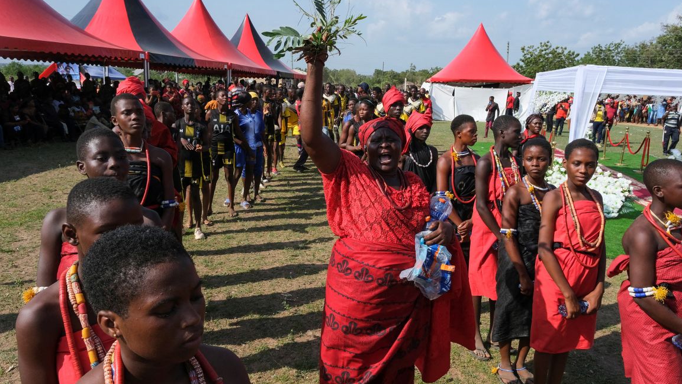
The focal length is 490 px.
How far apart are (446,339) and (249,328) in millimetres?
2403

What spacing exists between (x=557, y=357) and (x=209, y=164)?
5407 mm

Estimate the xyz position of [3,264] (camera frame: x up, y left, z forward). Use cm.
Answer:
(-85, 401, 586)

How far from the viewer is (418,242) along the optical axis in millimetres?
2543

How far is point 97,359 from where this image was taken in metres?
1.75

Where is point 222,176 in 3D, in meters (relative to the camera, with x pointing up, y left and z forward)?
(0.35, 2.75, 11.35)

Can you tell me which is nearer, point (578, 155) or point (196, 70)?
point (578, 155)

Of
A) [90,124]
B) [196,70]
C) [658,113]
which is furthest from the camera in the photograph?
[658,113]

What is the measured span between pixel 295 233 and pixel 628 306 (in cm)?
538

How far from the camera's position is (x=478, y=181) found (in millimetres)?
3995

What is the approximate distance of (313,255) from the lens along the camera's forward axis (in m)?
6.71

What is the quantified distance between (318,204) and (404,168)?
4.70 meters

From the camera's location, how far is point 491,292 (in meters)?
4.01

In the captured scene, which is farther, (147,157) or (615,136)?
(615,136)

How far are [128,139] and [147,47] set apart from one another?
13582mm

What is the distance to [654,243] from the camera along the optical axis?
2.64m

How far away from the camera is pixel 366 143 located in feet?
9.11

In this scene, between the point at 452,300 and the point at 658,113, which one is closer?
the point at 452,300

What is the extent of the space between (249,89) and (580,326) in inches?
543

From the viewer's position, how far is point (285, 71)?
3062 centimetres

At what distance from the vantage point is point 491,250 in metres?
4.04

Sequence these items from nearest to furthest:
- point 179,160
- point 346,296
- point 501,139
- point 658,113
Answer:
1. point 346,296
2. point 501,139
3. point 179,160
4. point 658,113

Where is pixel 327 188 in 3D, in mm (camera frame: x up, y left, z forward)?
(21, 74, 2607)
